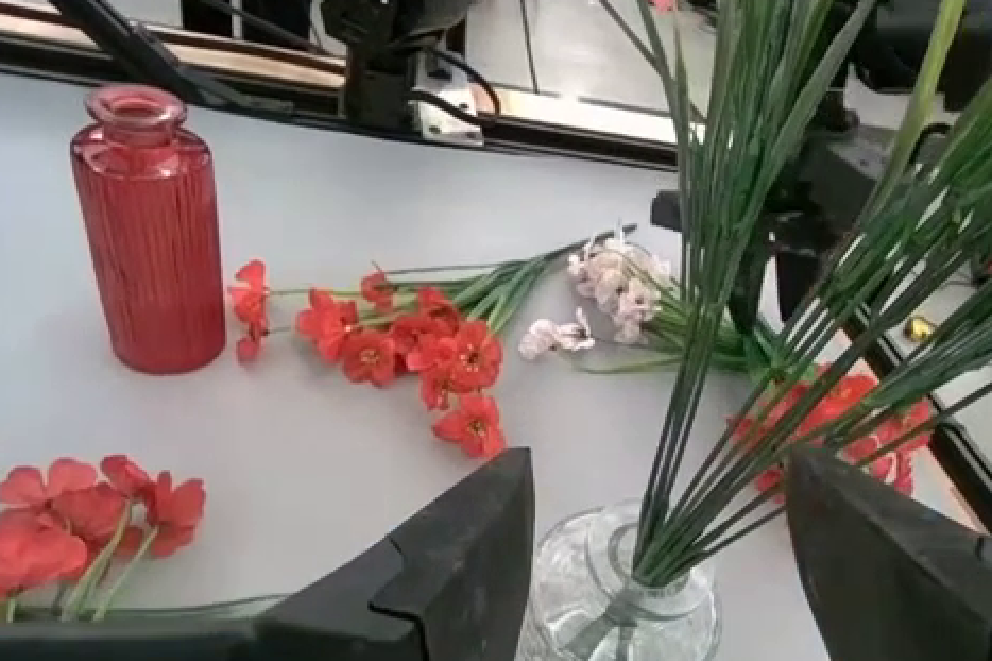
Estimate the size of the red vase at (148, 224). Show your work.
Real size ≈ 13.5 cm
Edges: (133, 85), (165, 373)
Size in pixels = √((165 - 133)² + (373 - 85)²) = 290 px
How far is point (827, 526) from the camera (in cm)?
9.1
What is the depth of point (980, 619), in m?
0.061
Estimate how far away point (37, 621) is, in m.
0.241
